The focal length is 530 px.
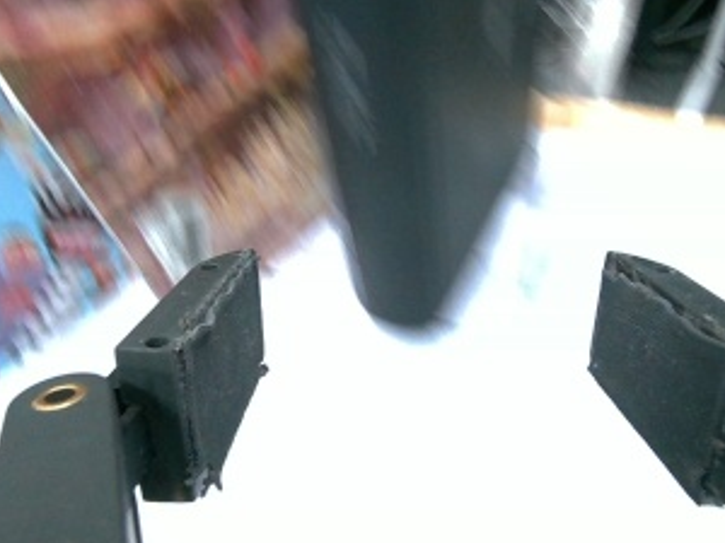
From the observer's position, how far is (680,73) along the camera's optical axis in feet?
4.987

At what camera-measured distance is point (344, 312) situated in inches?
9.87

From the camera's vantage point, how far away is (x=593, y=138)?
0.312 metres

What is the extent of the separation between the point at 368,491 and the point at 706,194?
0.750 feet

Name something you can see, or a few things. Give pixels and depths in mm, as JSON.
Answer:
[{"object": "dark book", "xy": [419, 148], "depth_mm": 173}]

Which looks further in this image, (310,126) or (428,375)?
(310,126)

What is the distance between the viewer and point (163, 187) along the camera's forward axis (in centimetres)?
21.8

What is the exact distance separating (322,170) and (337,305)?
7.6 centimetres

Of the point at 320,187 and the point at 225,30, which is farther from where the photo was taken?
the point at 320,187

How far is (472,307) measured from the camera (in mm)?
240

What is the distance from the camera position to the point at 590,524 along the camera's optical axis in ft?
0.565

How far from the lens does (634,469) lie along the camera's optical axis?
18.2cm

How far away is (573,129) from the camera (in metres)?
0.321

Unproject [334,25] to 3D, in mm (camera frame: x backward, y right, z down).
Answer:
(-150, -8, -71)

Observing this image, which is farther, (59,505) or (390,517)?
(390,517)

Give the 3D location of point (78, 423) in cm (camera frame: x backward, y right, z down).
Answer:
(-6.2, -3.3, 1.8)

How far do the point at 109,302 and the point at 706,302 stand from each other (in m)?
0.275

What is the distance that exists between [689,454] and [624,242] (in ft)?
0.657
